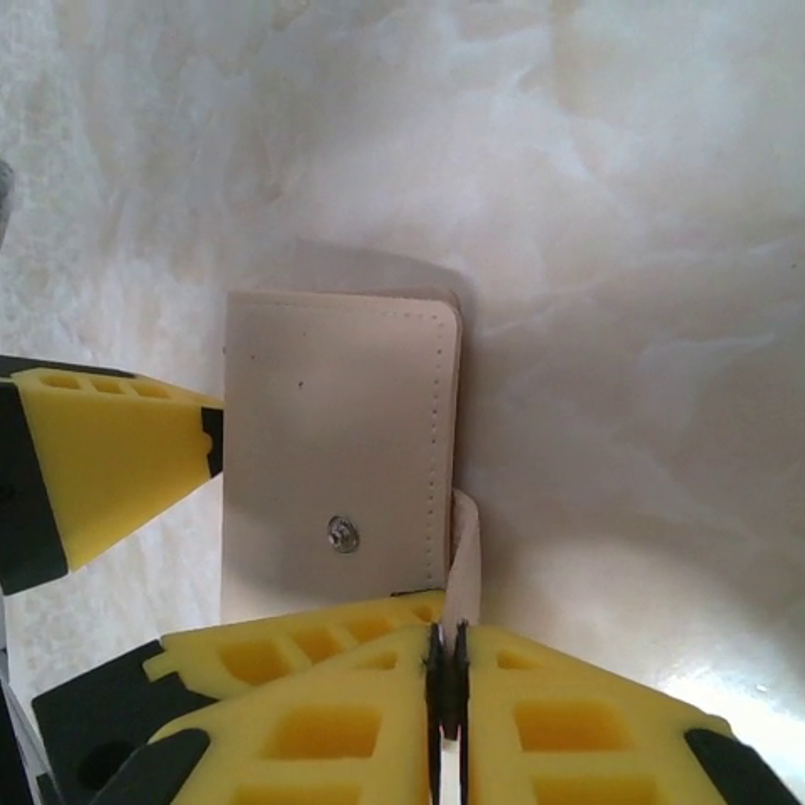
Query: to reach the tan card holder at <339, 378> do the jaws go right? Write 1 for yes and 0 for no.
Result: 0
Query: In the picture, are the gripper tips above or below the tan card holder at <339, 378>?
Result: below
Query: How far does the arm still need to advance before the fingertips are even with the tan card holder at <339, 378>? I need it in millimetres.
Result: 64
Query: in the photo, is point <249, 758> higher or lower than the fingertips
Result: lower
